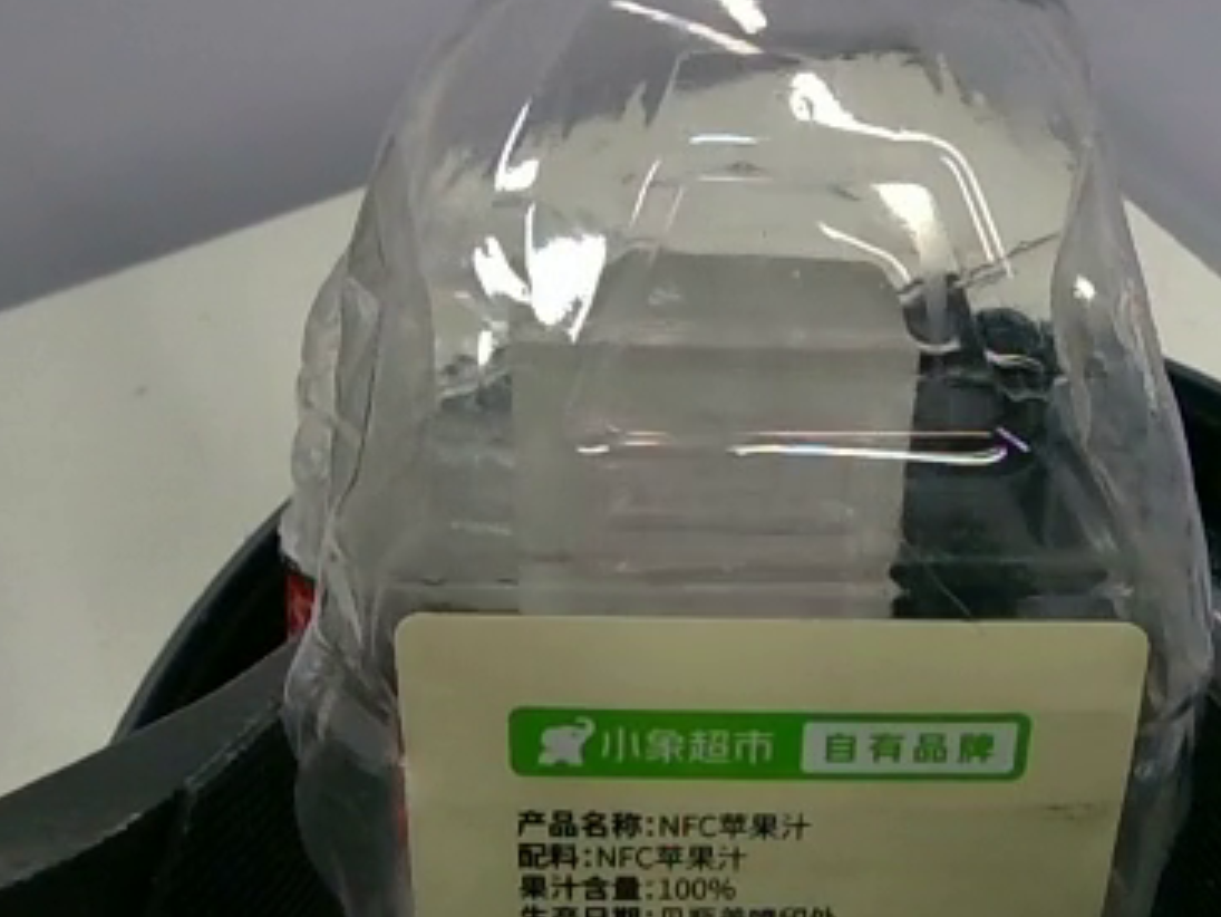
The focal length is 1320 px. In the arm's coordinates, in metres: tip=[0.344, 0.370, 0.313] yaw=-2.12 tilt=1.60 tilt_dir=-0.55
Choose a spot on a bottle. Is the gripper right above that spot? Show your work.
Bottle: pixel (750, 674)
Where the gripper would land: (760, 594)
Error right in the picture ≈ -0.002 m
Error up in the picture ≈ -0.042 m
Picture right, in the arm's axes = (cos(yaw), sin(yaw)) = (cos(-2.12), sin(-2.12)) = (-0.522, -0.853)
Picture up, in the arm's axes = (-sin(yaw), cos(yaw)) = (0.853, -0.522)
Move = error right · picture right + error up · picture up = -0.002 · (-0.522, -0.853) + (-0.042) · (0.853, -0.522) = (-0.035, 0.024) m
Goal = tip + move = (0.344, 0.370) + (-0.035, 0.024) = (0.309, 0.394) m
Length of the move = √((-0.035)² + 0.024²) = 0.042 m
Lined up (within 0.02 m)? 0.042 ≥ 0.02, so no
